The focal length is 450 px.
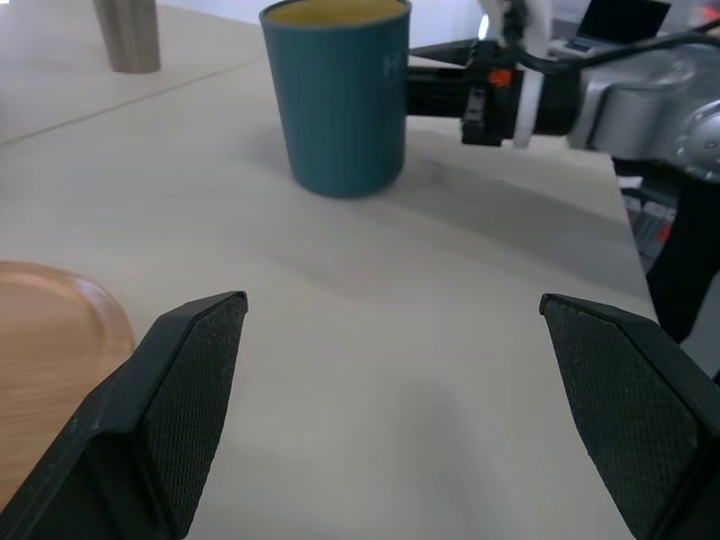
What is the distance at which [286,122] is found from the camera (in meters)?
0.27

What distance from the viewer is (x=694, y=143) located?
0.751ft

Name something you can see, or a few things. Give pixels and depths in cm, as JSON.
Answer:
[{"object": "mug", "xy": [339, 101], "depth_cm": 24.0}]

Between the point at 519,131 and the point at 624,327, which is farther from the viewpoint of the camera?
the point at 519,131

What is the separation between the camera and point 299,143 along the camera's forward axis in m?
0.27

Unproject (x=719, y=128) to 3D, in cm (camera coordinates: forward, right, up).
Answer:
(22.0, 18.1, 7.2)

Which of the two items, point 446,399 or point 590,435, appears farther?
point 446,399

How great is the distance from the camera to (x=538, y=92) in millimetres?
241

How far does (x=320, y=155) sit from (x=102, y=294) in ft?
0.46

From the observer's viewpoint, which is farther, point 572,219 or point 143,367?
point 572,219

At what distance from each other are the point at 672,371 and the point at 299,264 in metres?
0.18

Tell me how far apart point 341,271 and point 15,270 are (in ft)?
0.47

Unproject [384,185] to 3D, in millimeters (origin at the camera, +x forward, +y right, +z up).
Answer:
(292, 16, 57)

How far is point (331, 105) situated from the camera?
0.793ft

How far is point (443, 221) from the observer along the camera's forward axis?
272mm

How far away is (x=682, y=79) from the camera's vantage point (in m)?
0.23

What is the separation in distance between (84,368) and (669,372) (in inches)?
6.73

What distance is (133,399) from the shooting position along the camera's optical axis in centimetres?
6.0
